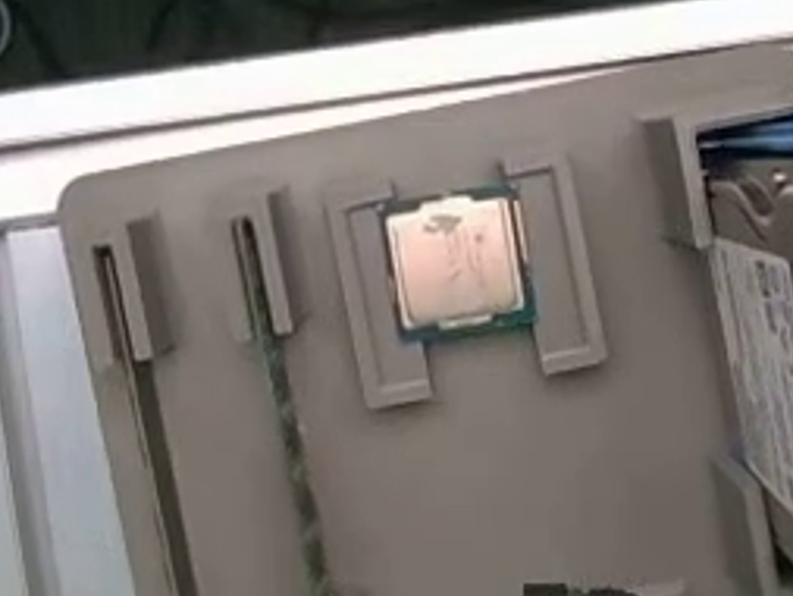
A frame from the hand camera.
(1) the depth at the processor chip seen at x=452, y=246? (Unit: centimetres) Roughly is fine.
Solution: I'd estimate 33 centimetres.
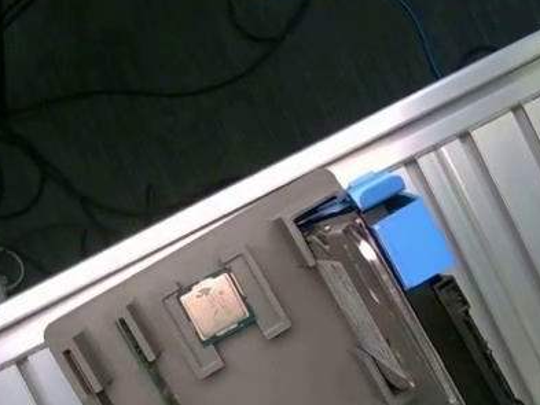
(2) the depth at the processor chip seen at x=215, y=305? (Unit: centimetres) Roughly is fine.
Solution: I'd estimate 33 centimetres.
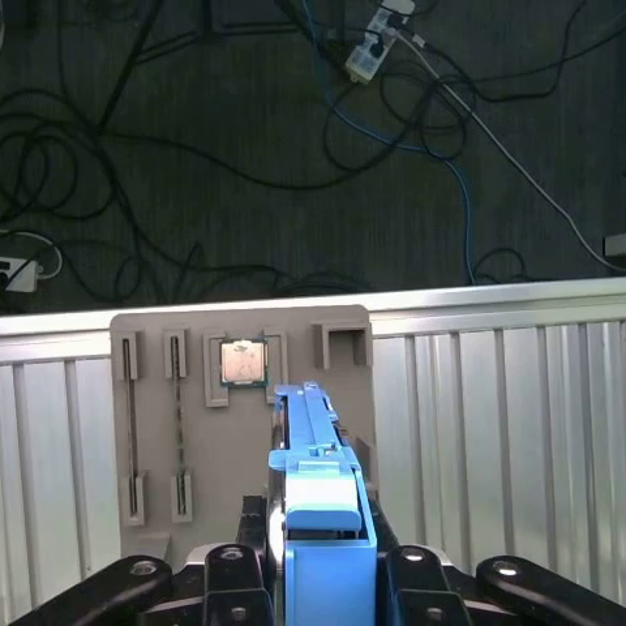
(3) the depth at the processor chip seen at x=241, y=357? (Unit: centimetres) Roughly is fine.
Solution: I'd estimate 40 centimetres.
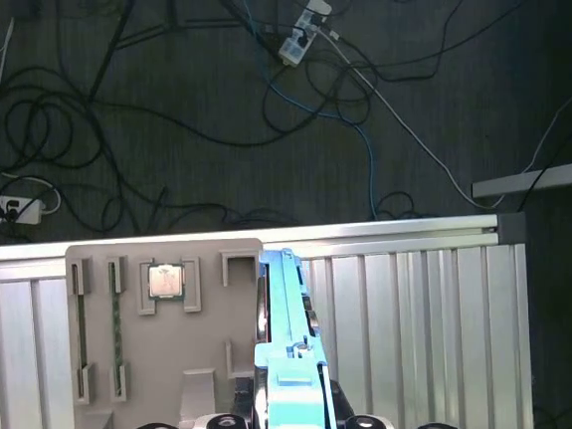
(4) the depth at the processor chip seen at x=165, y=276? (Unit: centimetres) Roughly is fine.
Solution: I'd estimate 41 centimetres.
